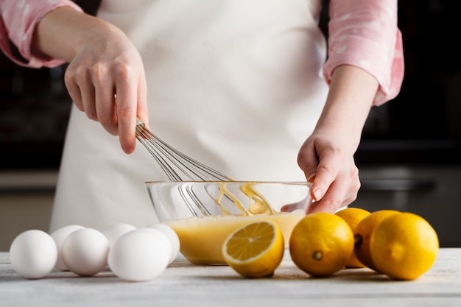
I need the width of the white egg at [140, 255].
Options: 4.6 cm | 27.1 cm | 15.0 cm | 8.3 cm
4.6 cm

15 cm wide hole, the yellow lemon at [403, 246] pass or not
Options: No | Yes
Yes

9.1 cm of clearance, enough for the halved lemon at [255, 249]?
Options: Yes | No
Yes

